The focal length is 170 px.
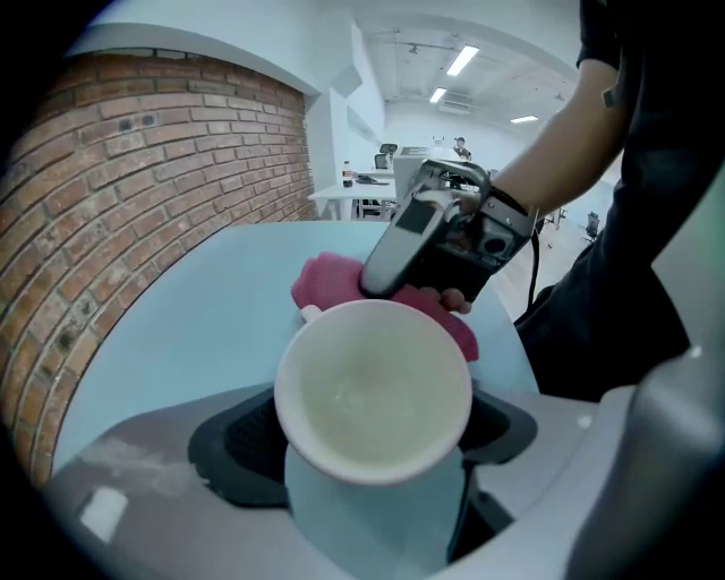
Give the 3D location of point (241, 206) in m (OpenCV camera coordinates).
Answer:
(-0.523, -0.374, 0.570)

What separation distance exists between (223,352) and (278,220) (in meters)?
0.870

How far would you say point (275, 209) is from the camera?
0.782m

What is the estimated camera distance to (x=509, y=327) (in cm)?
18.8

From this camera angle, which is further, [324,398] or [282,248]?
[282,248]

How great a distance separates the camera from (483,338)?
0.586 feet

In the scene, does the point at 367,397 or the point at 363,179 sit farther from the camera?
the point at 363,179

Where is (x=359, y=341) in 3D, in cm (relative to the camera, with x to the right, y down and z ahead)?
(-0.5, 2.6, 9.5)

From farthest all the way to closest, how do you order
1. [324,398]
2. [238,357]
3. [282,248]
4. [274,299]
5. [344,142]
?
[344,142] > [282,248] > [274,299] > [238,357] > [324,398]

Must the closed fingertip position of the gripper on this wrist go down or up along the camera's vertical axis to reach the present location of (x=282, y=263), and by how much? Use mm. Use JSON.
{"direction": "up", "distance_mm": 116}

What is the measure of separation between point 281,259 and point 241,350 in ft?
0.650

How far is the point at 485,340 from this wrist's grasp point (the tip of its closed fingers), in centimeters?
14.7

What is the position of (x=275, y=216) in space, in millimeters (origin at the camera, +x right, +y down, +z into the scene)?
(-486, -422, 795)

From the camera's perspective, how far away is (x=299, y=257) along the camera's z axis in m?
0.315

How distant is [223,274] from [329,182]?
1.106 meters

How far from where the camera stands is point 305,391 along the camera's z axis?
81mm

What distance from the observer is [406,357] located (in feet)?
0.301

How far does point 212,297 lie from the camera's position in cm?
23.5

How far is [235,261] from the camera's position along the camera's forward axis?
0.319 meters

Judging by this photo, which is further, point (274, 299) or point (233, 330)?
point (274, 299)

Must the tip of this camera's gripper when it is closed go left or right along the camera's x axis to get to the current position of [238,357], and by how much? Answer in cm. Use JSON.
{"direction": "left", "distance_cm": 15.5}

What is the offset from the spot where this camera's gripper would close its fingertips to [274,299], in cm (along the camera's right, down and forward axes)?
(-14.3, -4.9, 12.0)

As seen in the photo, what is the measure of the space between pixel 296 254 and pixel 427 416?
1.110 feet

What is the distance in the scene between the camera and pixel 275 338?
7.20 inches

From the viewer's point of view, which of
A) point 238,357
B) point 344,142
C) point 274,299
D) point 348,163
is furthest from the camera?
point 344,142

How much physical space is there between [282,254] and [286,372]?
1.007 ft

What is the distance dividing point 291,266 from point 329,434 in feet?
0.913
